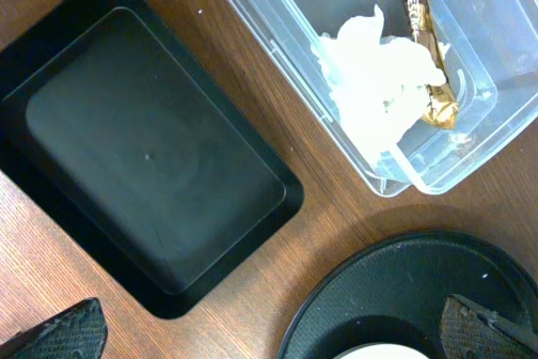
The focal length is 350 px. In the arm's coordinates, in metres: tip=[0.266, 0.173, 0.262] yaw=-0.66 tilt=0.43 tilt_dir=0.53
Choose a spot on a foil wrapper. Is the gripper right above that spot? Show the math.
Foil wrapper: at (440, 115)
Where the gripper would land: (230, 211)
Gap right in the picture ≈ 0.219 m
Gap up in the picture ≈ 0.103 m
Picture right, in the arm's axes = (cos(yaw), sin(yaw)) = (cos(-0.66), sin(-0.66)) = (0.790, -0.613)
Picture up, in the arm's axes = (-sin(yaw), cos(yaw)) = (0.613, 0.790)
Move = gap right × picture right + gap up × picture up = 0.219 × (0.790, -0.613) + 0.103 × (0.613, 0.790) = (0.236, -0.053) m
Target = tip + move = (0.266, 0.173) + (0.236, -0.053) = (0.502, 0.120) m
Length of the move = √(0.236² + (-0.053)²) = 0.242 m
Lined up (within 0.02 m)? 0.242 ≥ 0.02, so no
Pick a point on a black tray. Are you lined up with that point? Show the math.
Black tray: at (94, 110)
Where the gripper would land: (230, 211)
Gap right in the picture ≈ -0.132 m
Gap up in the picture ≈ 0.099 m
Picture right, in the arm's axes = (cos(yaw), sin(yaw)) = (cos(-0.66), sin(-0.66)) = (0.790, -0.613)
Picture up, in the arm's axes = (-sin(yaw), cos(yaw)) = (0.613, 0.790)
Move = gap right × picture right + gap up × picture up = -0.132 × (0.790, -0.613) + 0.099 × (0.613, 0.790) = (-0.044, 0.159) m
Target = tip + move = (0.266, 0.173) + (-0.044, 0.159) = (0.222, 0.332) m
Length of the move = √((-0.044)² + 0.159²) = 0.165 m
Lined up (within 0.02 m)? 0.165 ≥ 0.02, so no
